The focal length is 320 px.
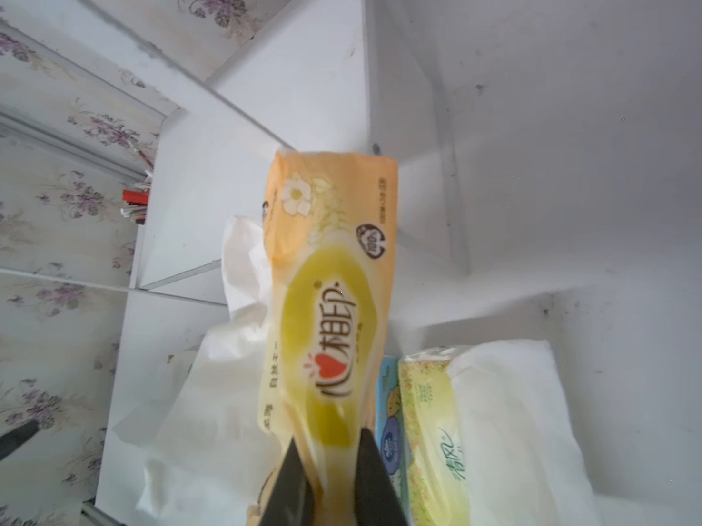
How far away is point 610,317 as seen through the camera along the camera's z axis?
0.783 feet

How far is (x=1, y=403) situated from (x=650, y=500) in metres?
0.94

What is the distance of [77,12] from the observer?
0.232 feet

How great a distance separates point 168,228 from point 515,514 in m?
0.35

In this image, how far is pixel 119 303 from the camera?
76.2cm

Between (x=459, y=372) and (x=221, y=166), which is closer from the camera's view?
(x=459, y=372)

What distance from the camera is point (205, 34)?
53.8cm

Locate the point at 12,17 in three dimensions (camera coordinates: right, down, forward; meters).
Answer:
(-0.546, -0.369, 0.472)

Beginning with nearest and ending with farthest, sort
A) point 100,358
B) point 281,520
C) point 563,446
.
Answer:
point 281,520
point 563,446
point 100,358

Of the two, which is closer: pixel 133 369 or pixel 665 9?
pixel 665 9

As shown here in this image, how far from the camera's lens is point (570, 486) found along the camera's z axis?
199 millimetres

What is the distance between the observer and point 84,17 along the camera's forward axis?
72mm

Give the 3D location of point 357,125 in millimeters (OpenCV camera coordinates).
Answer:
(3, -74, 187)

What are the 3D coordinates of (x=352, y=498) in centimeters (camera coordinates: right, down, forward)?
(0.0, 4.9, 7.2)

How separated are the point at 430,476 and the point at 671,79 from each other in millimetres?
321

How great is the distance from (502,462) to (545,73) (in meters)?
0.30

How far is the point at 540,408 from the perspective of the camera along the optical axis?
0.21 metres

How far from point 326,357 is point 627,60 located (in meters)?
0.33

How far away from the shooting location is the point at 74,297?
2.265 ft

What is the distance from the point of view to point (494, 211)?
297mm

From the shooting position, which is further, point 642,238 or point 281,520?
point 642,238

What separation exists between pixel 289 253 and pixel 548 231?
9.92 inches

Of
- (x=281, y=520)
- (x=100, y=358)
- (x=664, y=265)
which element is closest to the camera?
(x=281, y=520)
